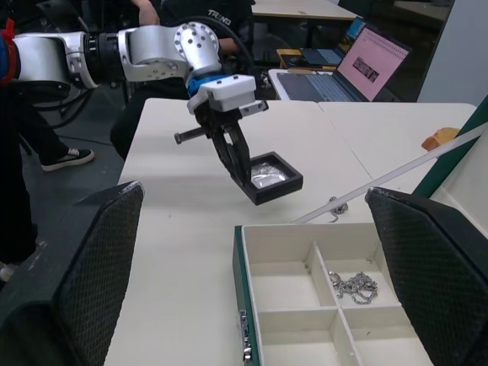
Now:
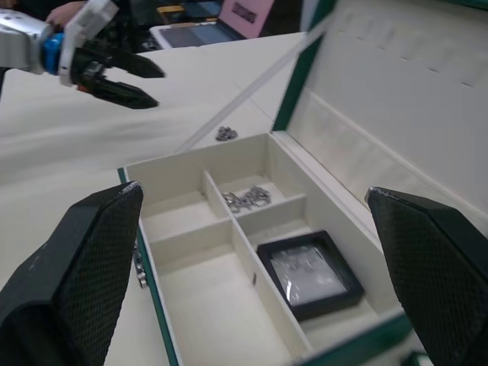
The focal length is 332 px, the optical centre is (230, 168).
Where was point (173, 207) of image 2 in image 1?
[276, 273]
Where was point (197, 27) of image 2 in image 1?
[314, 75]
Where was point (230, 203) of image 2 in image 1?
[334, 286]
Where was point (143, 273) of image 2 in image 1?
[249, 347]
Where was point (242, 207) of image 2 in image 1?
[345, 293]
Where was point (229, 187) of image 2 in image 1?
[335, 266]
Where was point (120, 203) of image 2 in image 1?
on the gripper
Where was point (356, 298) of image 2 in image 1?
out of view
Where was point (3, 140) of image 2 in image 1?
[136, 165]
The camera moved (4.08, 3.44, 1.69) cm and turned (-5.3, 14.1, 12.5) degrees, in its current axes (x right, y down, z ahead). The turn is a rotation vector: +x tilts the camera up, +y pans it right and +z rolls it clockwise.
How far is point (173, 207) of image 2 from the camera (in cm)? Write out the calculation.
Same point in image 1: (276, 273)
Lens distortion: small
With the camera's turn undone = (276, 273) rotated by (5.3, -14.1, -12.5) degrees = (212, 236)
Disparity in x = 212 - 173 = 39 px
Pixels from centre = 212 - 230 = -18 px
Depth = (focal length * move right - pixels from centre * move ahead) / disparity = (332 * 4.08 - (-18) * 1.69) / 39 = (1354.56 - (-30.42)) / 39 = 1384.98 / 39 = 35.5 cm
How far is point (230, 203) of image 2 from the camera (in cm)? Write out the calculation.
Same point in image 1: (334, 286)
Lens distortion: small
With the camera's turn undone = (334, 286) rotated by (5.3, -14.1, -12.5) degrees = (266, 233)
Disparity in x = 266 - 230 = 36 px
Pixels from centre = 266 - 230 = 36 px
Depth = (focal length * move right - pixels from centre * move ahead) / disparity = (332 * 4.08 - 36 * 1.69) / 36 = (1354.56 - 60.84) / 36 = 1293.72 / 36 = 35.9 cm
